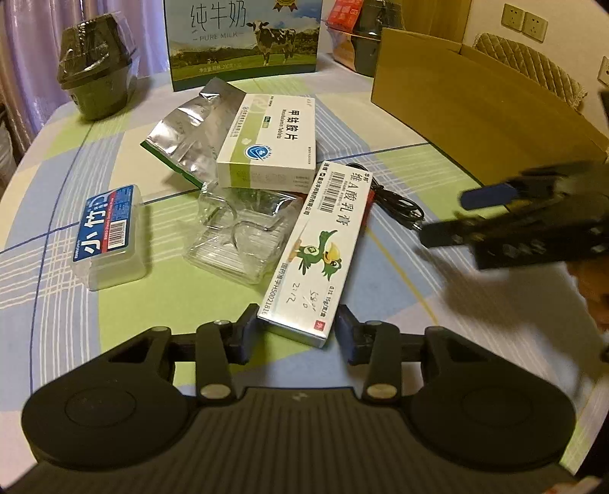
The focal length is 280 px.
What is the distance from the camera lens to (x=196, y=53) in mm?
370

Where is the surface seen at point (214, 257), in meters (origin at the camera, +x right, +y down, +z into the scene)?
(-0.061, 0.010, 0.198)

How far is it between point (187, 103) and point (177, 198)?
0.309ft

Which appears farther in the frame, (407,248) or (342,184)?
(407,248)

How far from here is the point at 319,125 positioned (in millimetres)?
337

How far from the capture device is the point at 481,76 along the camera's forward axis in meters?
0.219

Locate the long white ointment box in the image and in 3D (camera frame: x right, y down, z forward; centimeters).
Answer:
(318, 247), at (1.1, 0.3, 16.5)

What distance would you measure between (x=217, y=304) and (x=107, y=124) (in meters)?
0.366

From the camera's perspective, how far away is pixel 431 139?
0.329 metres

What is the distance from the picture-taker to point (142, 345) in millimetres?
83

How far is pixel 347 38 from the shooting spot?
459mm

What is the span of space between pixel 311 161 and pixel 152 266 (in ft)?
0.458

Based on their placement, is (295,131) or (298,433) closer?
(298,433)

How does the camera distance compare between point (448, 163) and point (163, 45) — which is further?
point (163, 45)

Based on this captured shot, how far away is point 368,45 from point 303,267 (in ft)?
1.641

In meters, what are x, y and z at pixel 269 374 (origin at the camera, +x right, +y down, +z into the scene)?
(-0.017, 0.075, 0.148)

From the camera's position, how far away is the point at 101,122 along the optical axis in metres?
0.342

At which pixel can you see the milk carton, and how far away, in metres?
(243, 38), 0.382 metres

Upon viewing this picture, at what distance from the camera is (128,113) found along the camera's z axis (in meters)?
0.357
